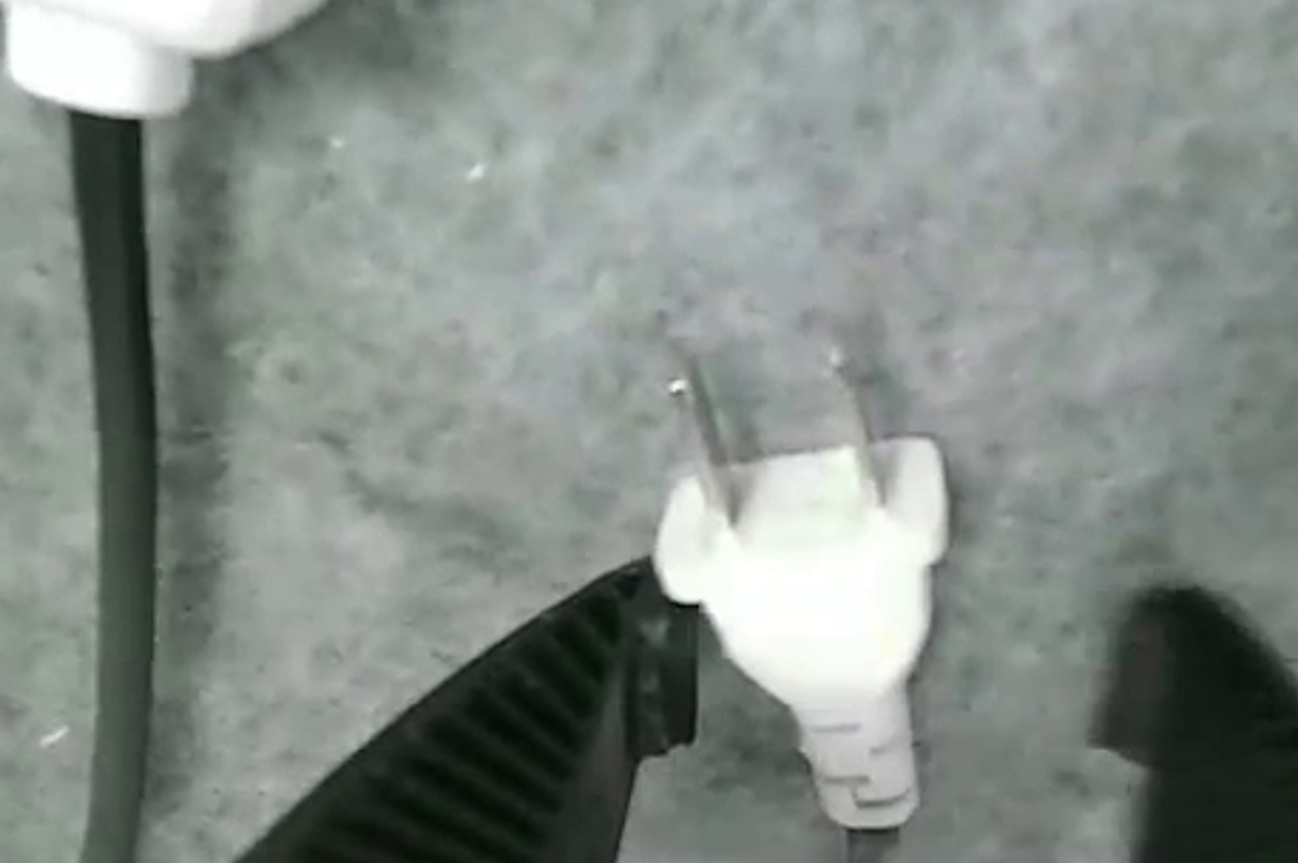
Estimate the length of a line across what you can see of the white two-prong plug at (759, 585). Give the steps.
Real size ≈ 2.5 cm
Endpoints: (659, 575), (930, 604)
Size in pixels = sqrt((930 - 659)^2 + (604 - 575)^2) = 273 px
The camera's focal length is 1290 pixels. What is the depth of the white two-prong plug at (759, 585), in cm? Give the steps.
Distance = focal length * real size / size in pixels = 1290 * 2.5 / 273 = 11.8 cm
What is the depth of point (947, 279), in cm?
11.4
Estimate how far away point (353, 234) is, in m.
0.111
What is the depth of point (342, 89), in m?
0.105
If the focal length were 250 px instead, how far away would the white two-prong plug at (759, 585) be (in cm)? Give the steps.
Distance = focal length * real size / size in pixels = 250 * 2.5 / 273 = 2.3 cm
